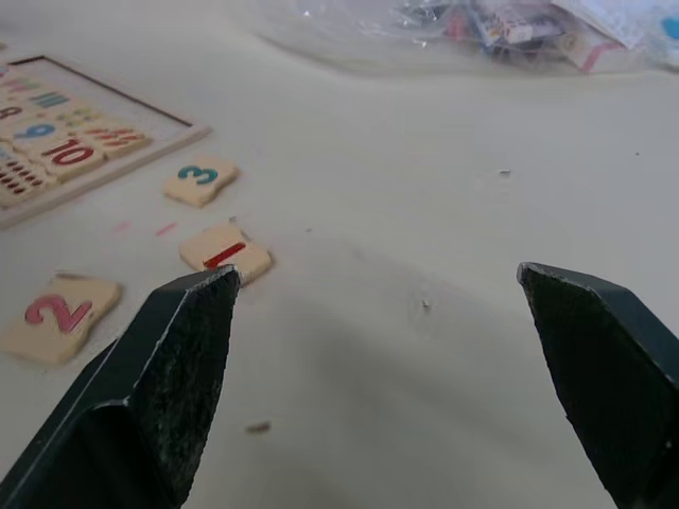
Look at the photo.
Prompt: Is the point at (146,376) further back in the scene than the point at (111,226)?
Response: No

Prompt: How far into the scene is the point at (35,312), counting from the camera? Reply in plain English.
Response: The estimated depth of the point at (35,312) from the camera is 0.152 metres.

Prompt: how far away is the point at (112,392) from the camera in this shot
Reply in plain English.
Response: The point at (112,392) appears at a camera distance of 0.056 metres.

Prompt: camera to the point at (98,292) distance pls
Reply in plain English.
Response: The camera's distance to the point at (98,292) comes out to 0.162 metres.

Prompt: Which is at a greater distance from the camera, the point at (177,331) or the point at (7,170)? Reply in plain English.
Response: Between the point at (177,331) and the point at (7,170), the greater distance from the camera belongs to the point at (7,170).

